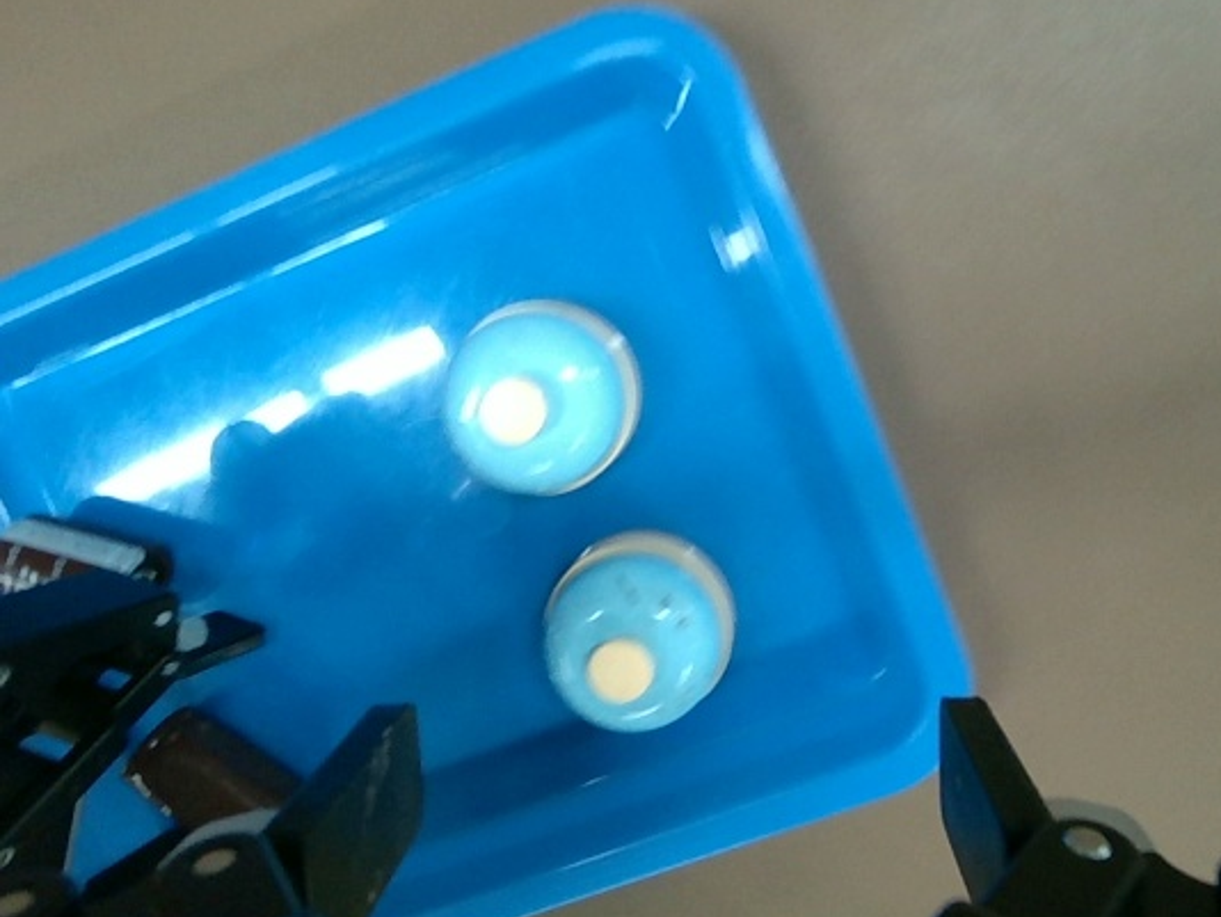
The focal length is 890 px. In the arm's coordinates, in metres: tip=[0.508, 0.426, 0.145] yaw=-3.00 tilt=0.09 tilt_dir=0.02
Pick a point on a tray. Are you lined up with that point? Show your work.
Tray: at (220, 369)
Where the gripper would land: (740, 520)
Gap right in the picture ≈ -0.185 m
Gap up in the picture ≈ 0.056 m
Picture right, in the arm's axes = (cos(yaw), sin(yaw)) = (cos(-3.00), sin(-3.00)) = (-0.990, -0.141)
Picture up, in the arm's axes = (-sin(yaw), cos(yaw)) = (0.141, -0.990)
Move = gap right × picture right + gap up × picture up = -0.185 × (-0.990, -0.141) + 0.056 × (0.141, -0.990) = (0.191, -0.029) m
Goal = tip + move = (0.508, 0.426) + (0.191, -0.029) = (0.699, 0.397) m
Distance to move = √(0.191² + (-0.029)²) = 0.193 m
Lined up (within 0.02 m)? 0.193 ≥ 0.02, so no
